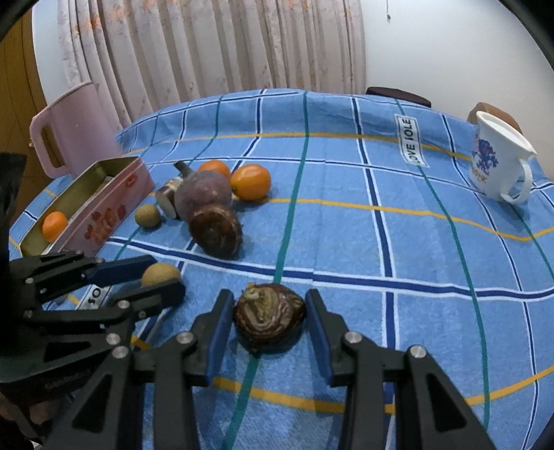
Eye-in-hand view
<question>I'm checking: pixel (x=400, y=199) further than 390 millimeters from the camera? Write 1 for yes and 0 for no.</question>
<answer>0</answer>
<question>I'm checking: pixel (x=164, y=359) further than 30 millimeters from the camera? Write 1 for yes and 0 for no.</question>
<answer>1</answer>
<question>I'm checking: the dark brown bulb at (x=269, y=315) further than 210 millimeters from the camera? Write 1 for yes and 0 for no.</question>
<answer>0</answer>
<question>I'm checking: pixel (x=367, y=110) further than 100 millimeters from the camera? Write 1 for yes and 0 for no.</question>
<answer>1</answer>
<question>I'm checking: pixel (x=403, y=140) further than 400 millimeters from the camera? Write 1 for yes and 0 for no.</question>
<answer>0</answer>
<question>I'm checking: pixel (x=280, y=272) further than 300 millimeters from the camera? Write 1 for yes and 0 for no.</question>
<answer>0</answer>
